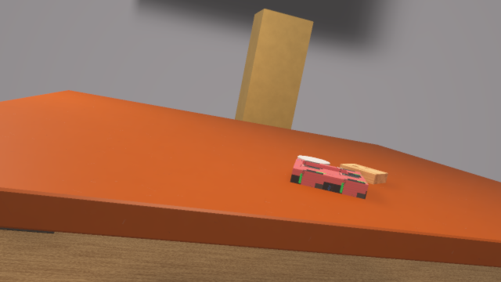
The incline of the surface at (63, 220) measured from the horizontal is 90°.
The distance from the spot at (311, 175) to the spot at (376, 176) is 17cm.
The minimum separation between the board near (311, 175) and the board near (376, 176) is 4cm.
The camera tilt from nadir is 83°.
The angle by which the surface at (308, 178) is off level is 90°.
